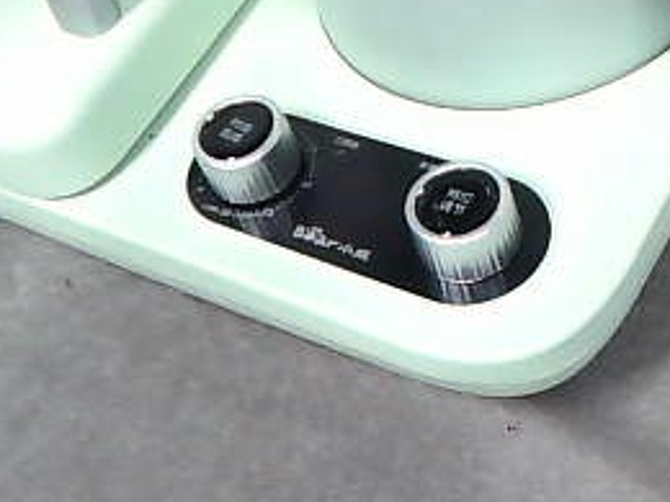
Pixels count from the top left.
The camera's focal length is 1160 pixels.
Length of the straight line joining the surface at (411, 148) and the surface at (493, 356) (cm)? Tell me briefly. -> About 8.9 centimeters.
Quick check: how far is the surface at (382, 477) from the surface at (269, 101) (cm)? Tell me briefly. -> Just about 13.3 centimeters.
Does the gap between the lens and the surface at (493, 356) exceed 57 centimeters? Write 1 for yes and 0 for no. -> 0
How far away from the viewer does the surface at (637, 297) sit (cm)? Tell me briefly. -> Close to 36.2 centimeters.
How far are the surface at (637, 297) and the surface at (545, 86) from each other (cm)? Tell me briefly. -> About 7.6 centimeters, straight-line.
